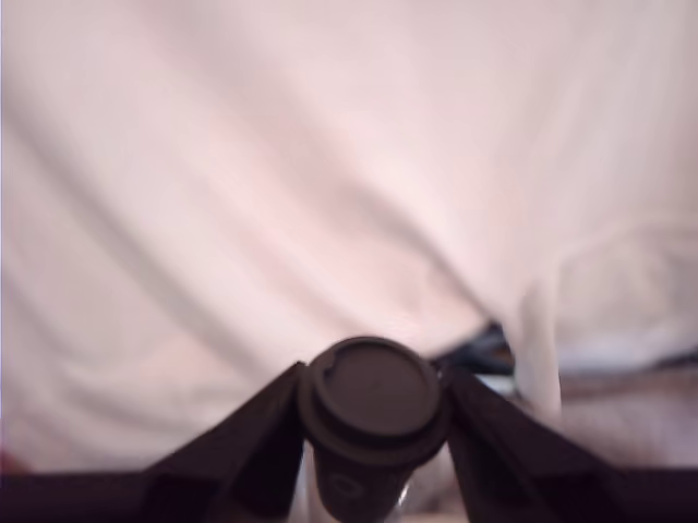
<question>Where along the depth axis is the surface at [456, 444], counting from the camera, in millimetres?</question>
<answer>Close to 111 mm.</answer>
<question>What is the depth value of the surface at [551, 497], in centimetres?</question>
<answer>The surface at [551, 497] sits about 6.9 cm away.</answer>
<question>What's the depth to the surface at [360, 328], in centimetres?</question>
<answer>The depth is 31.8 cm.</answer>
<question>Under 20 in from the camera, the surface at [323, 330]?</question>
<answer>yep</answer>
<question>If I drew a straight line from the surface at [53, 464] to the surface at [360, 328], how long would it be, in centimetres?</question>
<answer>roughly 22.8 cm</answer>
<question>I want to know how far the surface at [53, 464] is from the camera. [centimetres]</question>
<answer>I'd say 33.4 cm.</answer>
